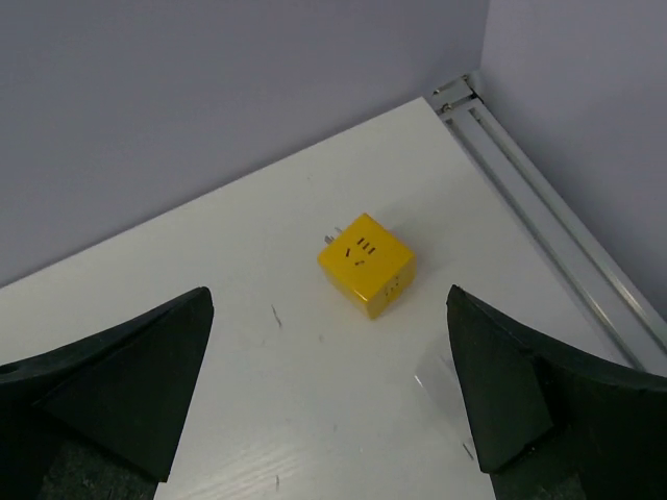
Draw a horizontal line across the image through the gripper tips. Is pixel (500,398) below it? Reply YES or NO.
YES
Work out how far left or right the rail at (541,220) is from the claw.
197 mm to the right
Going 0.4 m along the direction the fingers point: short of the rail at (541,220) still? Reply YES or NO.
NO
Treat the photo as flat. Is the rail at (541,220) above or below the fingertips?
above
